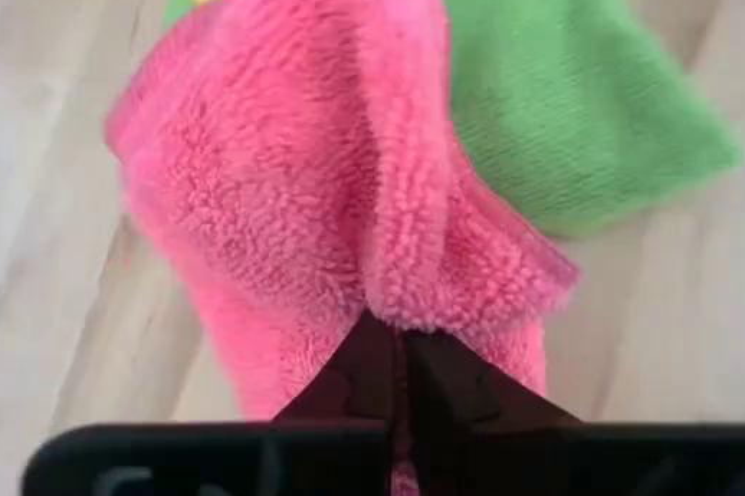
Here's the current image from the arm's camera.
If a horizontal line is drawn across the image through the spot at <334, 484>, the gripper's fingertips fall above it.
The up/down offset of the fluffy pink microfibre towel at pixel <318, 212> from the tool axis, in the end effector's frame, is 27 millimeters up.
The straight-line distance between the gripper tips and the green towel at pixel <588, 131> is 85 millimeters.
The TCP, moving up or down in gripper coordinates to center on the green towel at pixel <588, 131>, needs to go 38 millimeters up.
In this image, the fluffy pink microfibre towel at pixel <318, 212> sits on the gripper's left.
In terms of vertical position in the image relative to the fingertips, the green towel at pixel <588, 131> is further up.
